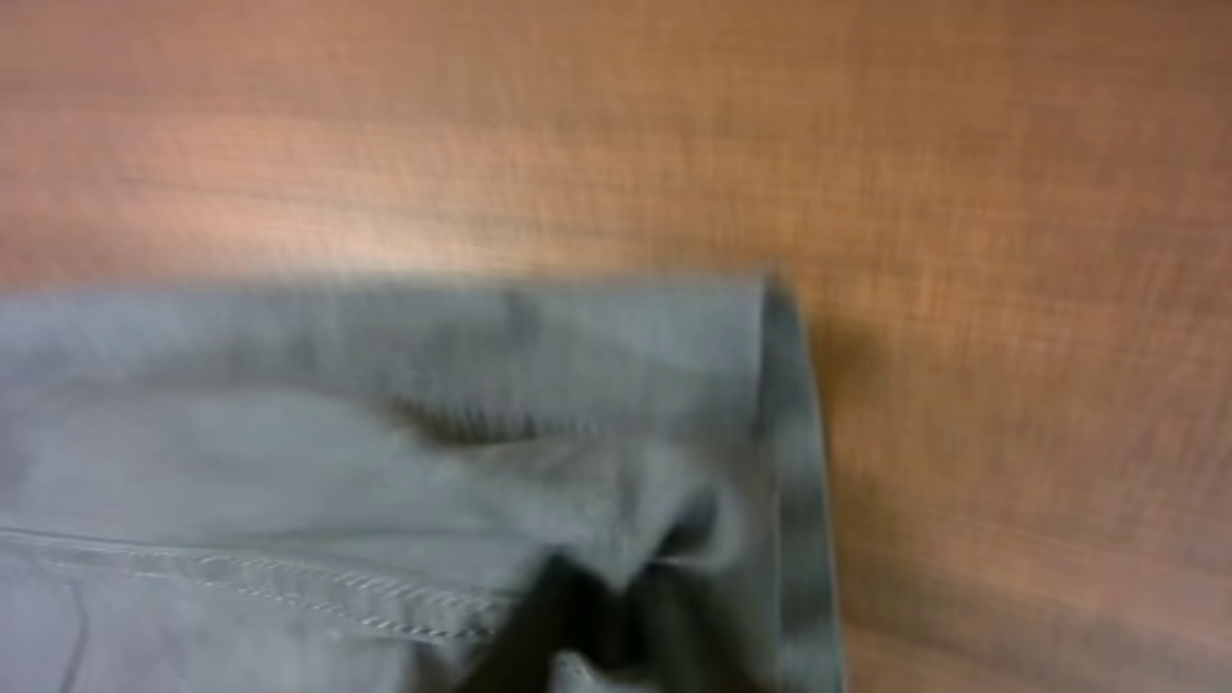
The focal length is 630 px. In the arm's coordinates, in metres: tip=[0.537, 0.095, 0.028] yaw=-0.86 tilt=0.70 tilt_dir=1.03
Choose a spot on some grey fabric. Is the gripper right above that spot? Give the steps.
Grey fabric: pixel (310, 455)
Where the gripper would land: (658, 551)
Gap right in the image ≈ -0.093 m
Gap up in the image ≈ 0.021 m
Image right, in the arm's axes = (cos(yaw), sin(yaw)) = (cos(-0.86), sin(-0.86)) = (0.652, -0.758)
Image up, in the arm's axes = (-sin(yaw), cos(yaw)) = (0.758, 0.652)
Move = gap right × image right + gap up × image up = -0.093 × (0.652, -0.758) + 0.021 × (0.758, 0.652) = (-0.045, 0.084) m
Goal = tip + move = (0.537, 0.095) + (-0.045, 0.084) = (0.492, 0.179) m
Distance to move = √((-0.045)² + 0.084²) = 0.095 m
Lined up (within 0.02 m)? 0.095 ≥ 0.02, so no
